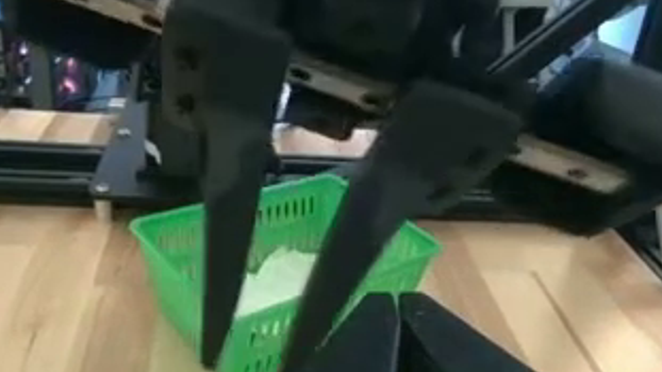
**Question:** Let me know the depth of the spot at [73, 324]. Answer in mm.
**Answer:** 410

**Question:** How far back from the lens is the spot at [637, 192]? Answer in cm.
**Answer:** 18.9

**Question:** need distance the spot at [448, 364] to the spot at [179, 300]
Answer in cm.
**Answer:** 32.9

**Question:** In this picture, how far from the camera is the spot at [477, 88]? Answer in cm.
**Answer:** 19.0

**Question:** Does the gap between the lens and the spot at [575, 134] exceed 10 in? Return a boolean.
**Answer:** False

